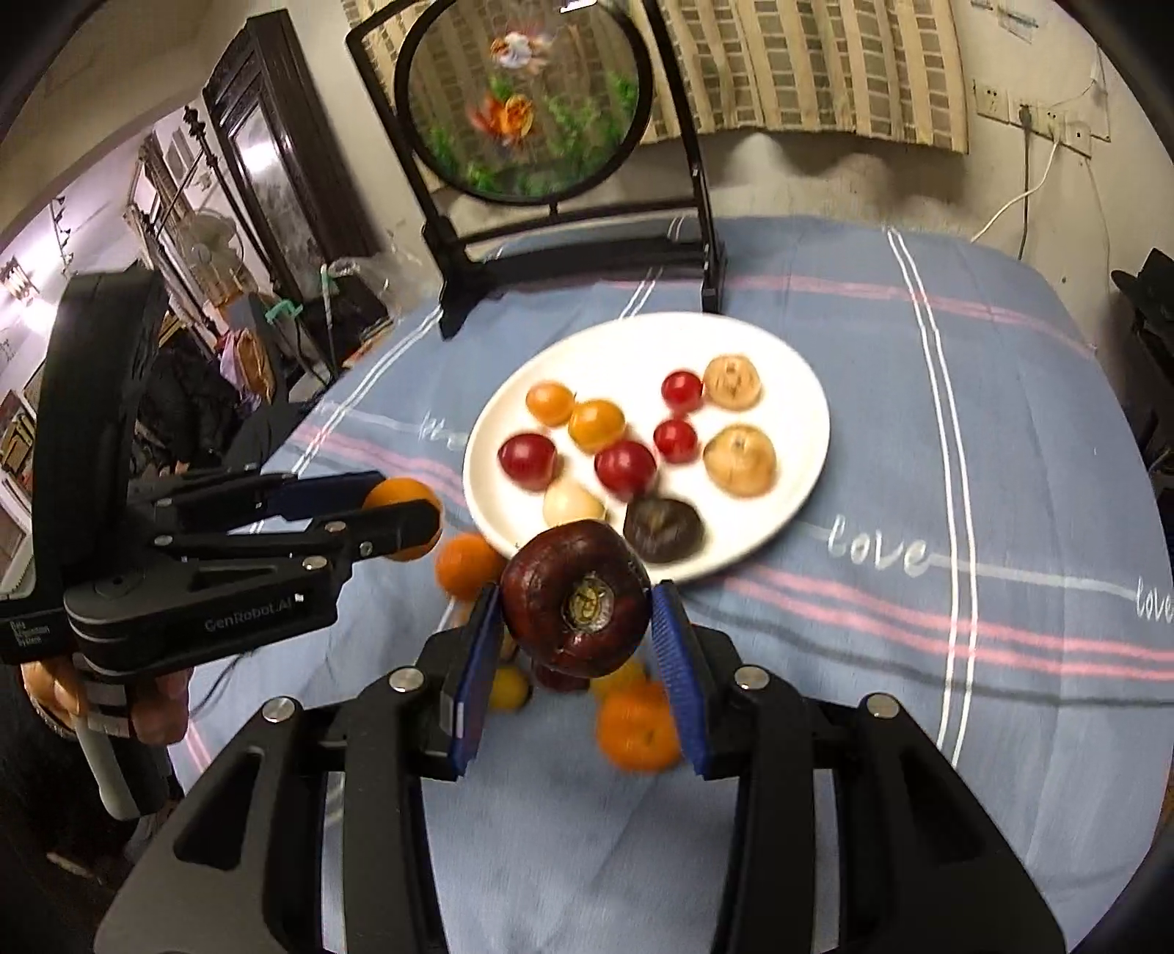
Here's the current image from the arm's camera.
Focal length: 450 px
Suppose both were swapped for identical balls at the same spots. Which ball would appear larger, the dark wrinkled fruit at pixel (577, 591) or the large orange at pixel (633, 720)?
The dark wrinkled fruit.
Does the dark wrinkled fruit at pixel (577, 591) fall short of being as far from the camera as the large orange at pixel (633, 720)?
Yes.
